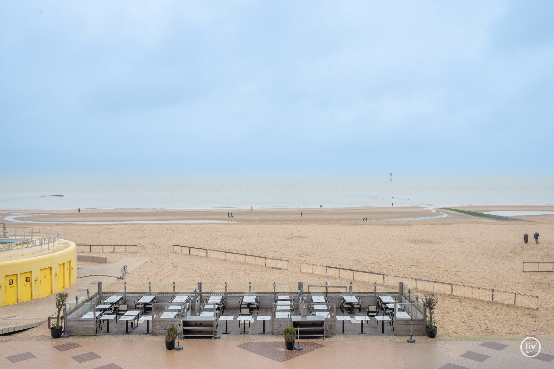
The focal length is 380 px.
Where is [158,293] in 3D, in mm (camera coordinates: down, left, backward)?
(4829, 5254, -16734)

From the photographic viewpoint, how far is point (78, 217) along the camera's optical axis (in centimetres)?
6366

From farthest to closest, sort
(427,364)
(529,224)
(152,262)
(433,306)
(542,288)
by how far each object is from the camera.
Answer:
(529,224) > (152,262) > (542,288) > (433,306) > (427,364)

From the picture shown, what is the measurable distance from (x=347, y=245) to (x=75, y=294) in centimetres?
2172

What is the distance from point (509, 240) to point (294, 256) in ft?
66.4

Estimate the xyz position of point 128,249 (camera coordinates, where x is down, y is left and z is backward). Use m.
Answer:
(5.39, 12.42, -31.48)

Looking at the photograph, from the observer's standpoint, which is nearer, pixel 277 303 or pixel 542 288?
pixel 277 303

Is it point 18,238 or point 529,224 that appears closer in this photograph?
point 18,238

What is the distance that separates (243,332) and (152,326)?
3287mm

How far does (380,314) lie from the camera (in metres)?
16.1

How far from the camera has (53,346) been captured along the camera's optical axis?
1249 cm

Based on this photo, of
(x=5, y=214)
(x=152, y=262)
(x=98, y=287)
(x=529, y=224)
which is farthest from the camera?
(x=5, y=214)

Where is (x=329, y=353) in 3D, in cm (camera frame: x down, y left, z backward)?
(536, -167, -1195)

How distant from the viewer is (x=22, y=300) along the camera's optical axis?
1769 centimetres

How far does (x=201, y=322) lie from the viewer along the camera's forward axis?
13.4 m

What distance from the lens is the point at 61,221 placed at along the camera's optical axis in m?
56.7

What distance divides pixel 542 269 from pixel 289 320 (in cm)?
1979

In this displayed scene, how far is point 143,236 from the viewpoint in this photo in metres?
38.1

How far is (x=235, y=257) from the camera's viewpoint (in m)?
27.4

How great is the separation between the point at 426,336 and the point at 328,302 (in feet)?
13.7

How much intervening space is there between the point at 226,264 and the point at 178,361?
14.6 metres

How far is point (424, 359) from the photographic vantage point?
11484 mm

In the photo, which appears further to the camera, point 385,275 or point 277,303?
point 385,275
